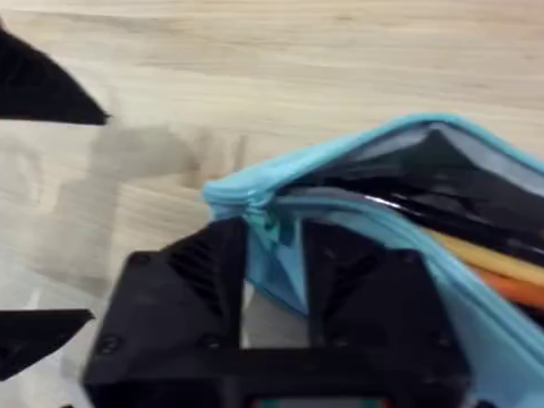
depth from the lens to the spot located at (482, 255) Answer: approximately 21.0 centimetres
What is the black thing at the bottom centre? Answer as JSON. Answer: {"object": "gripper"}
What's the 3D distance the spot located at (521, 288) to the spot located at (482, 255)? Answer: approximately 2.7 centimetres
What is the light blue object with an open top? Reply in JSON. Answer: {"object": "pouch"}
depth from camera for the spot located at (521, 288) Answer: approximately 18.8 centimetres
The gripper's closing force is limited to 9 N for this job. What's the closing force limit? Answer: 9 N
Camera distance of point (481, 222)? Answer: approximately 21.2 centimetres
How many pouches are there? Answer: There is one pouch.
